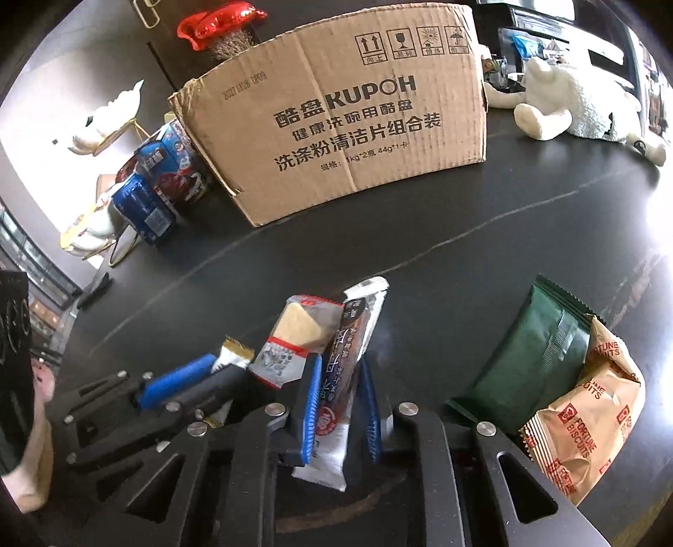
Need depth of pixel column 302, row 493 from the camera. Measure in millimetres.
101mm
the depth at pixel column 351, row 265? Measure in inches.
6.9in
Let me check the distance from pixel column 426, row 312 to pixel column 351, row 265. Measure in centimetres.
6.2cm
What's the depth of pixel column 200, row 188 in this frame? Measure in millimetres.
350mm
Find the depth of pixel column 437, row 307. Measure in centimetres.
13.8cm
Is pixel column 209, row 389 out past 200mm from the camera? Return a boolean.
False
